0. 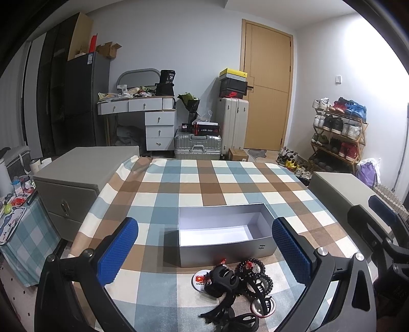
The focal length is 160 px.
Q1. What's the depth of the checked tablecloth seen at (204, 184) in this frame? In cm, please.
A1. Somewhere near 50.3 cm.

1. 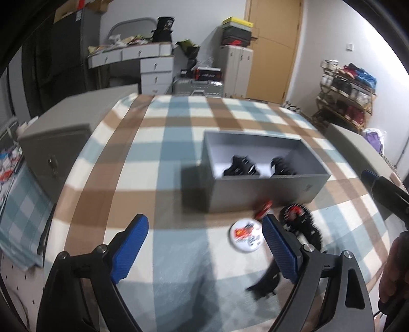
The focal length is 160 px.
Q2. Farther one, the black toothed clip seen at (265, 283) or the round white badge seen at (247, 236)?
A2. The round white badge, I'd say.

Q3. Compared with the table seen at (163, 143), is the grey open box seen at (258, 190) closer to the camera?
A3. Yes

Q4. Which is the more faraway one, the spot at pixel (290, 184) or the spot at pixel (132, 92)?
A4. The spot at pixel (132, 92) lies farther out.

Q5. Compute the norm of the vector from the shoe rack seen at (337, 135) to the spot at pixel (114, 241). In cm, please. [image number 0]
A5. 184.6 cm

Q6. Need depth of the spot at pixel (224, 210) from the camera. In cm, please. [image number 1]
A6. The spot at pixel (224, 210) sits about 19.1 cm away.

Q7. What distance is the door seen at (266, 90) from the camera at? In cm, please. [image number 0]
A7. I'd say 199.1 cm.

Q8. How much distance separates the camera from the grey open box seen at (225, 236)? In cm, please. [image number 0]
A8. Roughly 31.0 cm from the viewpoint.

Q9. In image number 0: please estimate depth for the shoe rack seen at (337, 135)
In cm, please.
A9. The depth is 115.9 cm.

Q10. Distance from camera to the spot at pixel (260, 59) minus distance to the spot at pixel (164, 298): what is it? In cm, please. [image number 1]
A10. 154.7 cm more distance.

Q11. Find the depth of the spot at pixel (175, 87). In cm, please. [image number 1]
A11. 126.5 cm.

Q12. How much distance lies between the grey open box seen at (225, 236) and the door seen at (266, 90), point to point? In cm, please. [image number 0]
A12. Just about 236.0 cm.

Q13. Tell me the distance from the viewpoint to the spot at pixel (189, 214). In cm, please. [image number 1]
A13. The depth is 19.1 cm.

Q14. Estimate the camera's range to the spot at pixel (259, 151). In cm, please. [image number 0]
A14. 231.0 cm, roughly.

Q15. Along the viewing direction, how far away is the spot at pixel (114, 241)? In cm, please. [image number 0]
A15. Approximately 7.3 cm.

